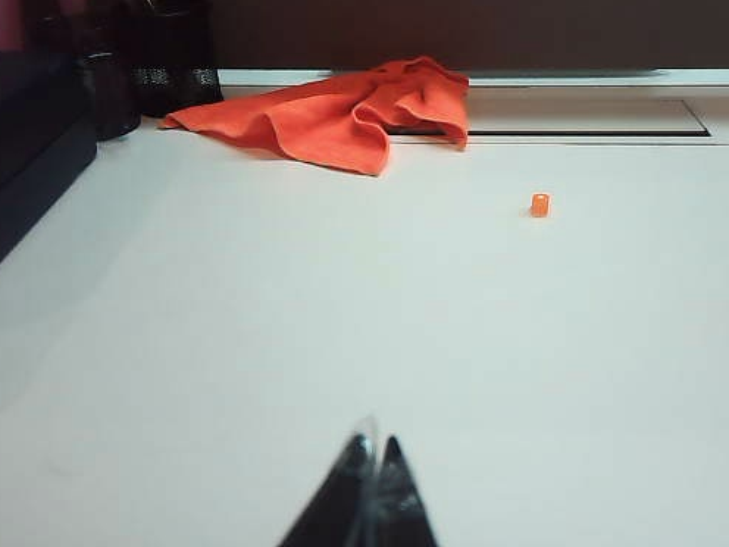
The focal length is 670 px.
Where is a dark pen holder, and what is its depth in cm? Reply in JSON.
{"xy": [165, 43], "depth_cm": 62.4}
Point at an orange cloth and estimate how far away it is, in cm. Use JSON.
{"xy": [328, 121], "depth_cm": 59.4}
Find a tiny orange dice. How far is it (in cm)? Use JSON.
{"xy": [540, 200], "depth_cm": 46.8}
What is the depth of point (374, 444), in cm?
29.5
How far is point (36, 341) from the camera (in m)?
0.359
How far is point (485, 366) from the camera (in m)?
0.337
